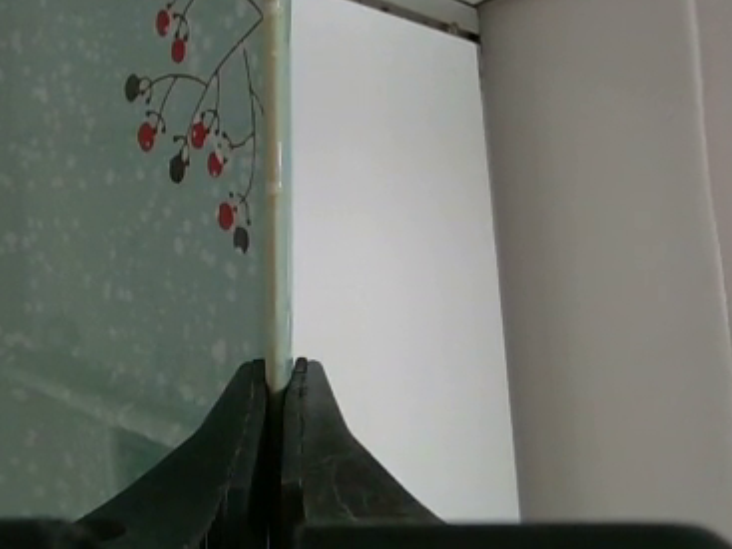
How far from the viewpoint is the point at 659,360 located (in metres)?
0.58

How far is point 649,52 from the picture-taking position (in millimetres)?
584

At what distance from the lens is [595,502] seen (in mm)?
615

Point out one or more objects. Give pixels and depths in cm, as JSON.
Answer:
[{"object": "speckled plate", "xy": [68, 190], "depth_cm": 18.7}, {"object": "white wall", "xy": [607, 290], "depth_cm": 60.5}]

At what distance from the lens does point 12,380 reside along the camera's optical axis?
0.20m

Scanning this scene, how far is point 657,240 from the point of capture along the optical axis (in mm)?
583

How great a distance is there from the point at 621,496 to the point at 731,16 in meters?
0.35

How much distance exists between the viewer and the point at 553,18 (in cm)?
62.6

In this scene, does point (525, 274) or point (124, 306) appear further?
point (525, 274)

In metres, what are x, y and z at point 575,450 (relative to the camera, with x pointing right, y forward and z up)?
(0.162, 0.623, -0.136)

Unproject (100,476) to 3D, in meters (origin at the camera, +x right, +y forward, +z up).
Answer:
(-0.063, 0.183, -0.048)

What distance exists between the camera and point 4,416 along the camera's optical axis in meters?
0.20

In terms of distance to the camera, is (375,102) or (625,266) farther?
(625,266)

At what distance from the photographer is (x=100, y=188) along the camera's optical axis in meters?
0.18

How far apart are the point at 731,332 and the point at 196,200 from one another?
48.6 cm

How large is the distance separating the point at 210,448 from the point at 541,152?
0.57 m

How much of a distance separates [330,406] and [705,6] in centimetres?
54.5

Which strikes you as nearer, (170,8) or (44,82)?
(170,8)
